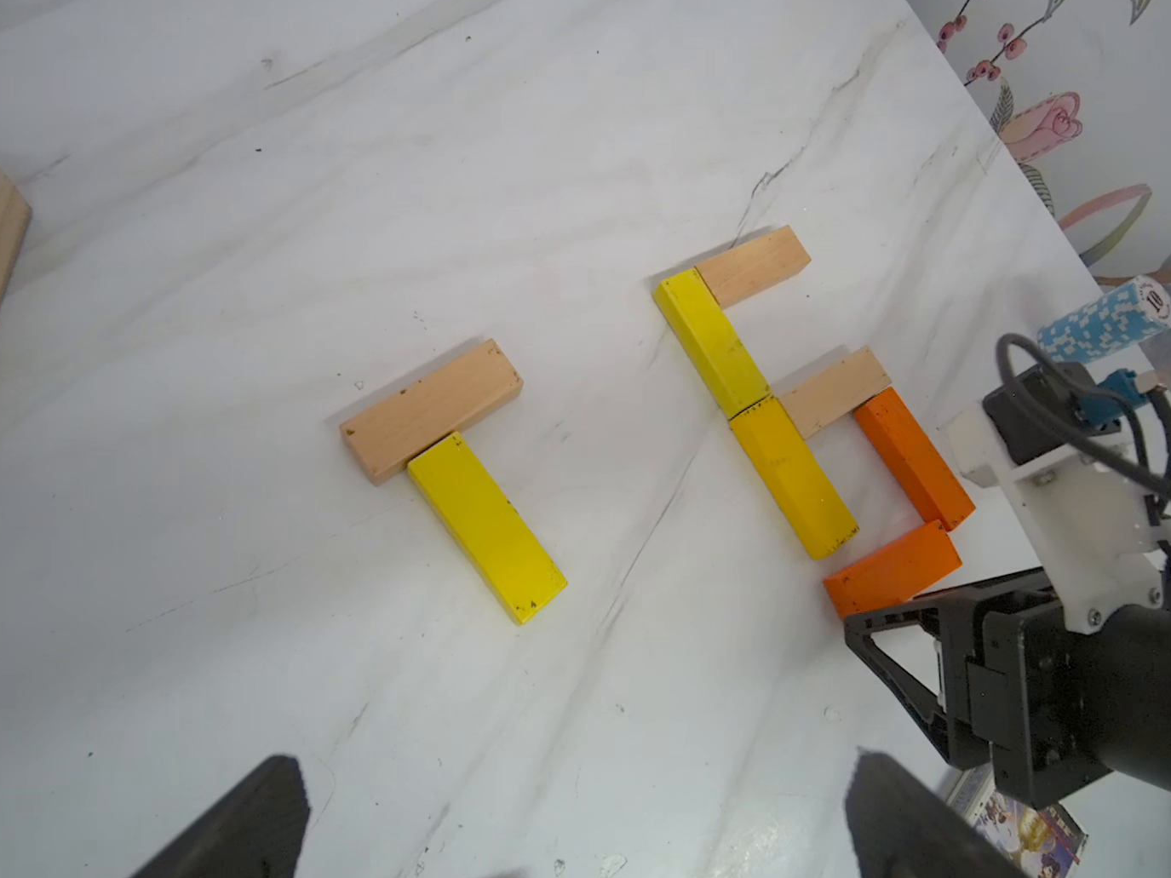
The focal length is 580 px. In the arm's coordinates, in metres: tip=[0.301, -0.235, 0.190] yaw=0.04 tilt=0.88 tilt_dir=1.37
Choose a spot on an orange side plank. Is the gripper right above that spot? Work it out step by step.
Orange side plank: pixel (913, 459)
Where the gripper would land: (470, 739)
Error right in the picture ~ 0.264 m
Error up in the picture ~ 0.146 m
Picture right, in the arm's axes = (cos(yaw), sin(yaw)) = (cos(0.04), sin(0.04)) = (0.999, 0.040)
Picture up, in the arm's axes = (-sin(yaw), cos(yaw)) = (-0.040, 0.999)
Move = error right * picture right + error up * picture up = 0.264 * (0.999, 0.040) + 0.146 * (-0.040, 0.999) = (0.258, 0.156) m
Target = tip + move = (0.301, -0.235) + (0.258, 0.156) = (0.559, -0.079) m
Distance to move = sqrt(0.258**2 + 0.156**2) = 0.301 m
Lined up (within 0.02 m)? 0.301 >= 0.02, so no
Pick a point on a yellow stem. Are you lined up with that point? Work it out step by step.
Yellow stem: pixel (486, 526)
Where the gripper would land: (470, 739)
Error right in the picture ~ 0.000 m
Error up in the picture ~ 0.087 m
Picture right, in the arm's axes = (cos(yaw), sin(yaw)) = (cos(0.04), sin(0.04)) = (0.999, 0.040)
Picture up, in the arm's axes = (-sin(yaw), cos(yaw)) = (-0.040, 0.999)
Move = error right * picture right + error up * picture up = 0.000 * (0.999, 0.040) + 0.087 * (-0.040, 0.999) = (-0.003, 0.087) m
Target = tip + move = (0.301, -0.235) + (-0.003, 0.087) = (0.298, -0.148) m
Distance to move = sqrt((-0.003)**2 + 0.087**2) = 0.087 m
Lined up (within 0.02 m)? 0.087 >= 0.02, so no
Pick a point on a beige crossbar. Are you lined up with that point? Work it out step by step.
Beige crossbar: pixel (431, 410)
Where the gripper would land: (470, 739)
Error right in the picture ~ -0.029 m
Error up in the picture ~ 0.139 m
Picture right, in the arm's axes = (cos(yaw), sin(yaw)) = (cos(0.04), sin(0.04)) = (0.999, 0.040)
Picture up, in the arm's axes = (-sin(yaw), cos(yaw)) = (-0.040, 0.999)
Move = error right * picture right + error up * picture up = -0.029 * (0.999, 0.040) + 0.139 * (-0.040, 0.999) = (-0.035, 0.138) m
Target = tip + move = (0.301, -0.235) + (-0.035, 0.138) = (0.266, -0.097) m
Distance to move = sqrt((-0.035)**2 + 0.138**2) = 0.142 m
Lined up (within 0.02 m)? 0.142 >= 0.02, so no
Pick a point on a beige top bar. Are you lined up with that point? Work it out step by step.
Beige top bar: pixel (752, 263)
Where the gripper would land: (470, 739)
Error right in the picture ~ 0.163 m
Error up in the picture ~ 0.264 m
Picture right, in the arm's axes = (cos(yaw), sin(yaw)) = (cos(0.04), sin(0.04)) = (0.999, 0.040)
Picture up, in the arm's axes = (-sin(yaw), cos(yaw)) = (-0.040, 0.999)
Move = error right * picture right + error up * picture up = 0.163 * (0.999, 0.040) + 0.264 * (-0.040, 0.999) = (0.152, 0.270) m
Target = tip + move = (0.301, -0.235) + (0.152, 0.270) = (0.453, 0.035) m
Distance to move = sqrt(0.152**2 + 0.270**2) = 0.310 m
Lined up (within 0.02 m)? 0.310 >= 0.02, so no
